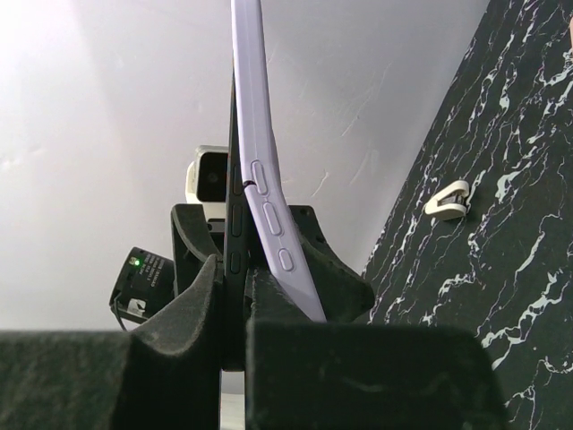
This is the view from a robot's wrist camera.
The estimated depth of the point at (346, 189) from the camera is 77 cm.
The camera sees the point at (131, 305) at a depth of 31 cm.
The segment joining the point at (535, 62) and the point at (0, 328) has a length of 102 cm.
Seen from the camera, the point at (0, 328) lies at a depth of 73 cm.
The depth of the point at (326, 100) is 73 cm.
Relative to the camera, the point at (377, 270) is deeper than the point at (535, 62) by 20 cm.
The estimated depth of the point at (76, 61) from the camera is 66 cm.
